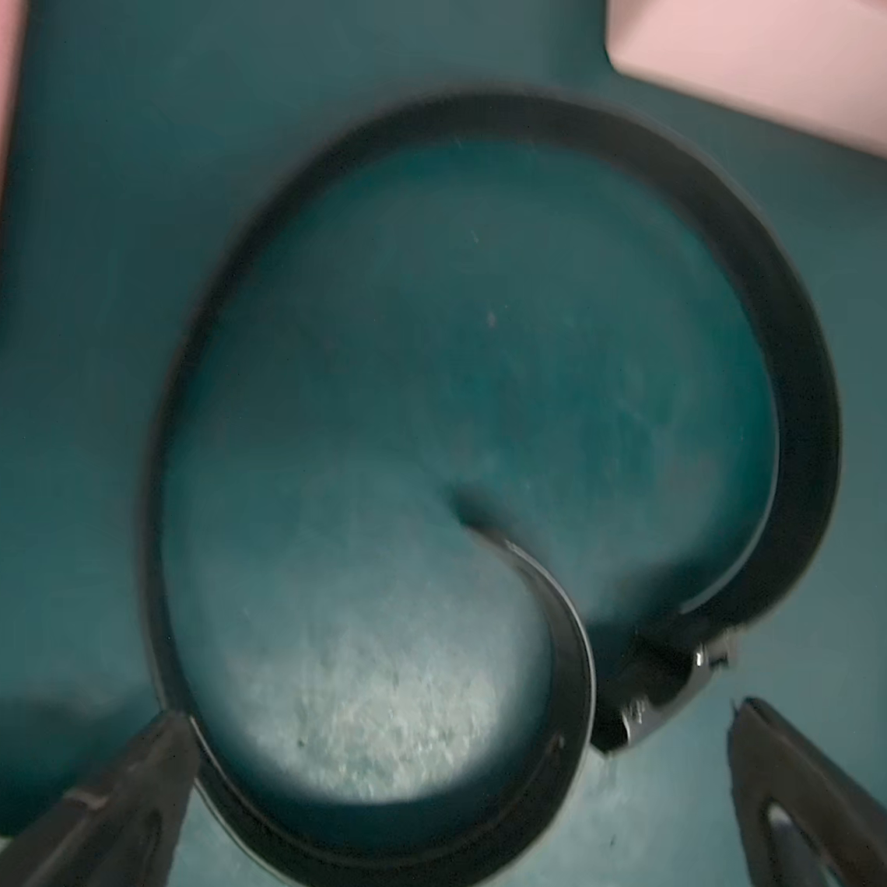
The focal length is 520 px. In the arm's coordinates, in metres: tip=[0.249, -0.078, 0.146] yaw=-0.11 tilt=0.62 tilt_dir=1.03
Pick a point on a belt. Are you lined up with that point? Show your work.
Belt: at (674, 653)
Where the gripper would land if lowered straight down: (354, 610)
Error right in the image ≈ 0.134 m
Error up in the image ≈ -0.018 m
Image right, in the arm's axes = (cos(yaw), sin(yaw)) = (cos(-0.11), sin(-0.11)) = (0.994, -0.110)
Image up, in the arm's axes = (-sin(yaw), cos(yaw)) = (0.110, 0.994)
Move = error right · image right + error up · image up = 0.134 · (0.994, -0.110) + (-0.018) · (0.110, 0.994) = (0.131, -0.033) m
New position = tip + move = (0.249, -0.078) + (0.131, -0.033) = (0.380, -0.111) m
Length of the move = √(0.131² + (-0.033)²) = 0.135 m
Lined up (within 0.02 m)? 0.135 ≥ 0.02, so no
